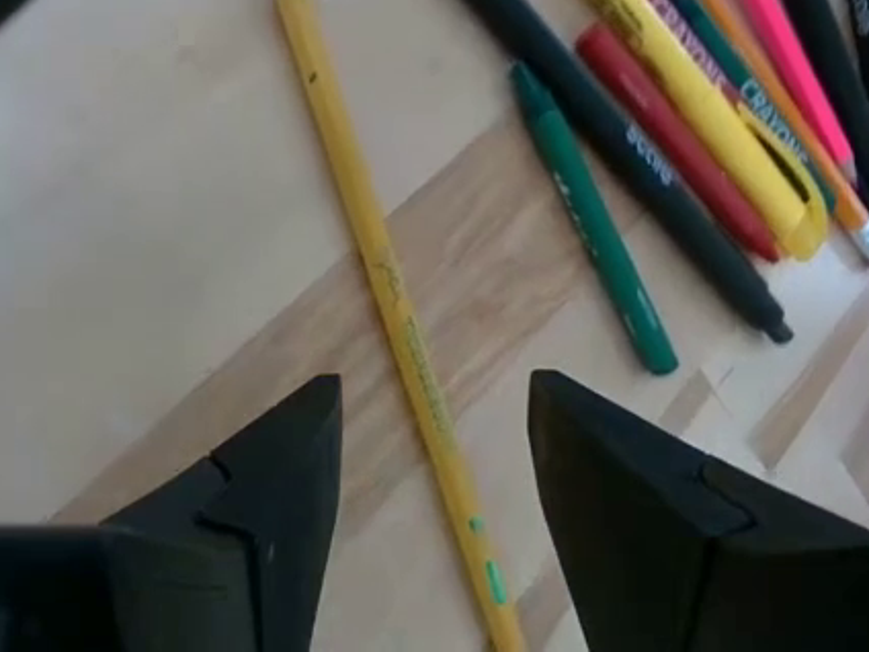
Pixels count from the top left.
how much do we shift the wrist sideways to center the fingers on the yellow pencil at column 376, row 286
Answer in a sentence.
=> For the fingers to line up with the yellow pencil at column 376, row 286, the hand should shift 0.4 inches left.
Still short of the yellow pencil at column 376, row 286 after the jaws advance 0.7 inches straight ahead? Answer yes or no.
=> yes
